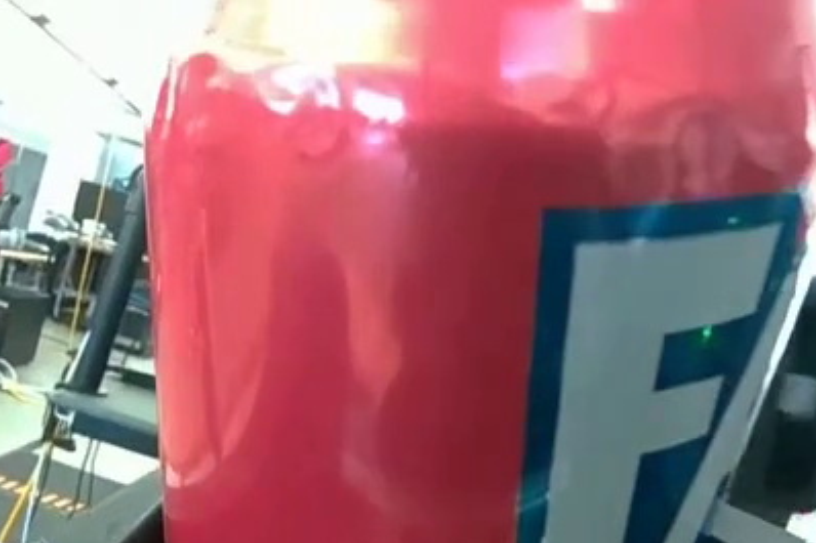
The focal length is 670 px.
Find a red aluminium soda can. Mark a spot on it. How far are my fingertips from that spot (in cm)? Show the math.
Where the fingertips would meet: pixel (403, 487), depth ≈ 11.0 cm
Red aluminium soda can: pixel (480, 181), depth ≈ 5.4 cm
Forward = object depth − fingertip depth = 5.4 − 11.0 = -5.6 cm
Right of the fingertips ≈ 0.1 cm
Down from the fingertips ≈ -3.4 cm
Straight-line distance = √(forward² + right² + down²) = √((-5.6)² + 0.1² + (-3.4)²) = 6.6 cm
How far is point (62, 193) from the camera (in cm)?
502.7
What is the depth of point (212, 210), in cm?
6.3
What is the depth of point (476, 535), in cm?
6.7
